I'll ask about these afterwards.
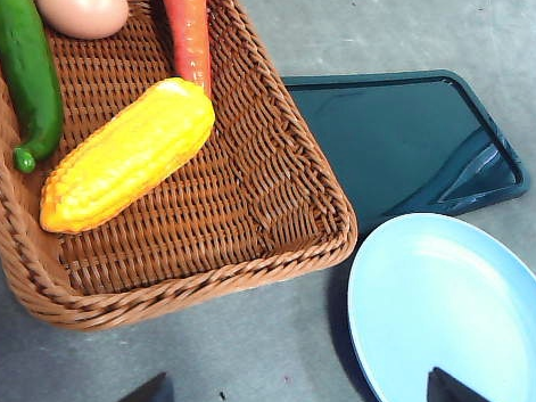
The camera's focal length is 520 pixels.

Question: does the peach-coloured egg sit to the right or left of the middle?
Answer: left

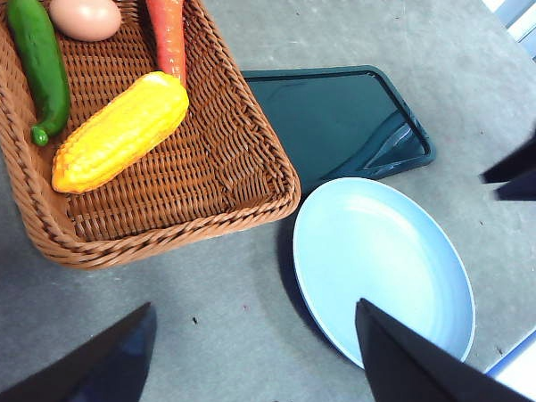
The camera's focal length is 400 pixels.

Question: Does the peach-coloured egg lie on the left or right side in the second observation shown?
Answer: left

